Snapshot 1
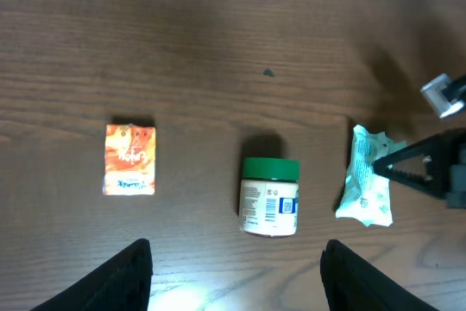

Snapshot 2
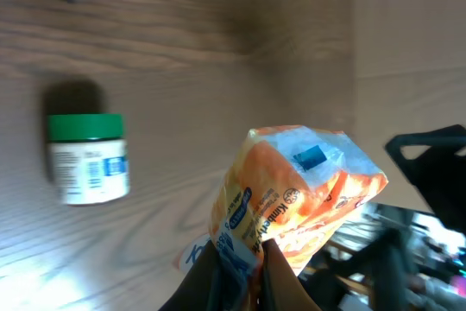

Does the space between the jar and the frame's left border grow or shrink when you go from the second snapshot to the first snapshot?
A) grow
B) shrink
A)
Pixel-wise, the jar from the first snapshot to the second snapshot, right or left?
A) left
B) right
A)
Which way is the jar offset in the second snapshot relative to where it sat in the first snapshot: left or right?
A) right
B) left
B)
